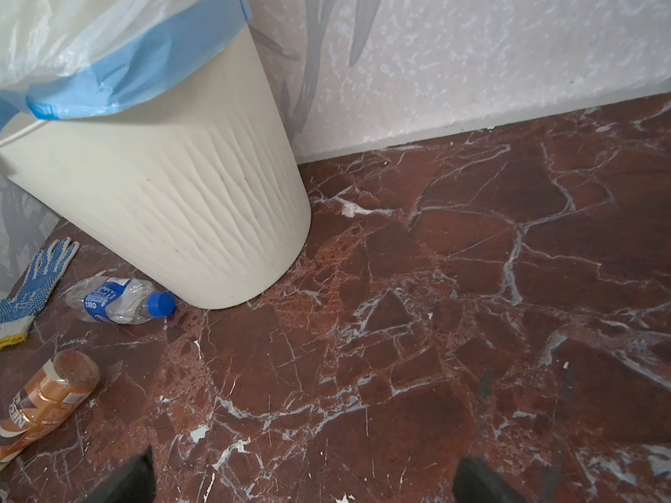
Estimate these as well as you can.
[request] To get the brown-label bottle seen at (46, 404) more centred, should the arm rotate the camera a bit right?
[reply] No.
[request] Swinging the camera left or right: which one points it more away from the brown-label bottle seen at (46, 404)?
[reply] Right.
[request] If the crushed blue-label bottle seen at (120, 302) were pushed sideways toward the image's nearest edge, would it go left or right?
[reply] Left.
